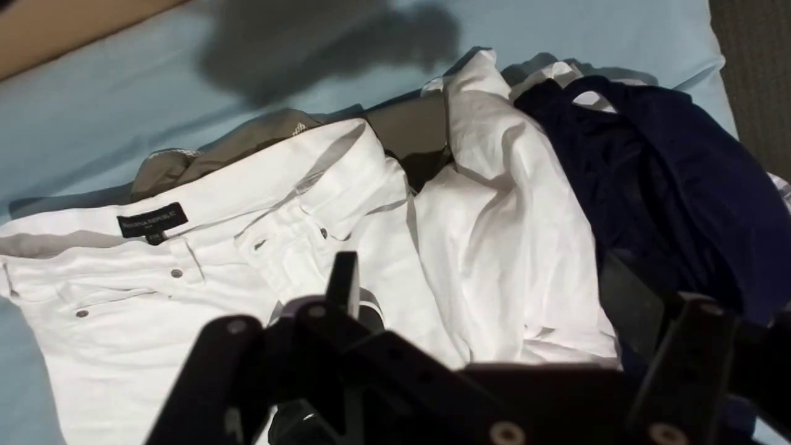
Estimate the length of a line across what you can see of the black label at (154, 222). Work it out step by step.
Real size ≈ 5.4 cm
Endpoints: (121, 230), (185, 215)
Size in pixels = √((185 − 121)² + (230 − 215)²) = 66 px
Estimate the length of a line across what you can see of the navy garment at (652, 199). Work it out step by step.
Real size ≈ 14.6 cm
Endpoints: (606, 250), (720, 127)
Size in pixels = √((720 − 606)² + (250 − 127)²) = 168 px
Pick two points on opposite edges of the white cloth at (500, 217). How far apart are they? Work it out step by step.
Real size ≈ 12.6 cm
Endpoints: (418, 236), (577, 201)
Size in pixels = √((577 − 418)² + (236 − 201)²) = 163 px
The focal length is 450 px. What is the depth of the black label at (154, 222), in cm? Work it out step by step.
Depth = focal length × real size ÷ size in pixels = 450 × 5.4 ÷ 66 = 36.8 cm
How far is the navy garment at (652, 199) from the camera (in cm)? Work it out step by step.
Depth = focal length × real size ÷ size in pixels = 450 × 14.6 ÷ 168 = 39.1 cm
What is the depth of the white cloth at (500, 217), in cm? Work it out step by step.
Depth = focal length × real size ÷ size in pixels = 450 × 12.6 ÷ 163 = 34.8 cm
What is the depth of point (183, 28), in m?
0.368
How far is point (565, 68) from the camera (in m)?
0.402
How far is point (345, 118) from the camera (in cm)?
41.9
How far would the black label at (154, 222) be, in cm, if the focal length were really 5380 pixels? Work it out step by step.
Depth = focal length × real size ÷ size in pixels = 5380 × 5.4 ÷ 66 = 440.2 cm
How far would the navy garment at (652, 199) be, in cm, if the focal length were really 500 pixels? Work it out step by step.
Depth = focal length × real size ÷ size in pixels = 500 × 14.6 ÷ 168 = 43.5 cm
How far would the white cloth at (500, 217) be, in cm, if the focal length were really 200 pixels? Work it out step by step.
Depth = focal length × real size ÷ size in pixels = 200 × 12.6 ÷ 163 = 15.5 cm
